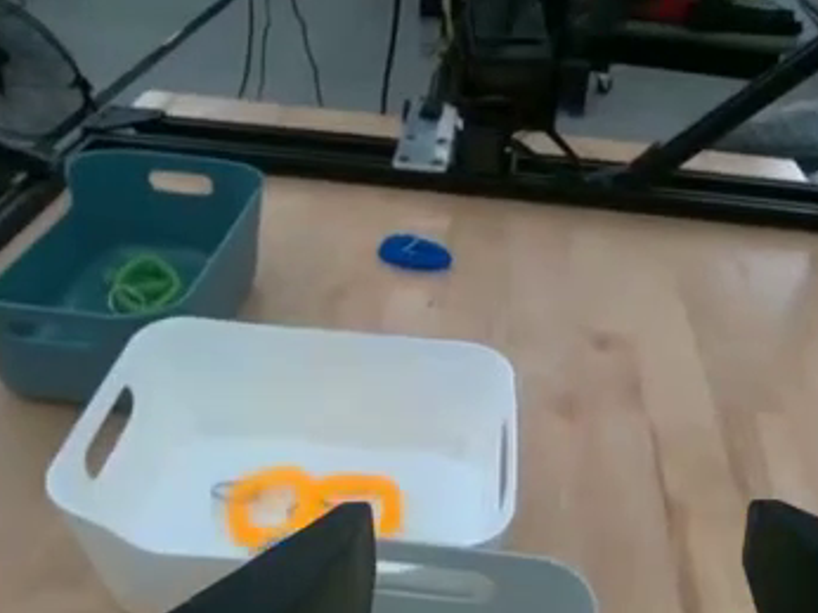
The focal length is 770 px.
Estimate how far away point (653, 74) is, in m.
1.093
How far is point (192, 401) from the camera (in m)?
0.426
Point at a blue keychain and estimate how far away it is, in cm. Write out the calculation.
Position in the image: (414, 254)
Edges: (379, 253), (450, 253)
Apparent span = 450 - 379 = 71 px
Real span ≈ 5.8 cm
Depth = focal length · real span / apparent span = 770 · 5.8 / 71 = 62.9 cm
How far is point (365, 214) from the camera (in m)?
0.684
